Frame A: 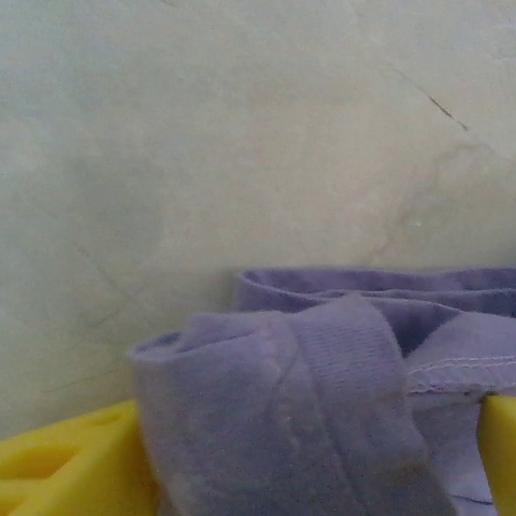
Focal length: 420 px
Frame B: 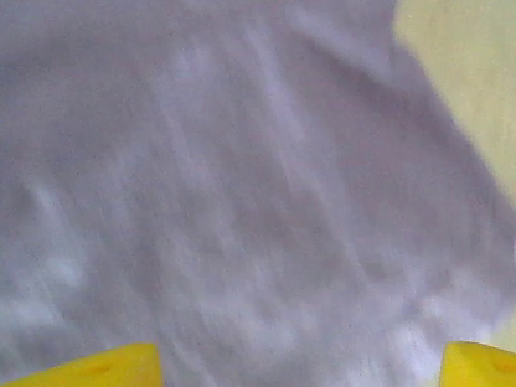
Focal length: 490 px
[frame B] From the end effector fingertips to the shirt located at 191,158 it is 0.079 m.
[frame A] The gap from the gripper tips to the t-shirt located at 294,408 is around 0.030 m.
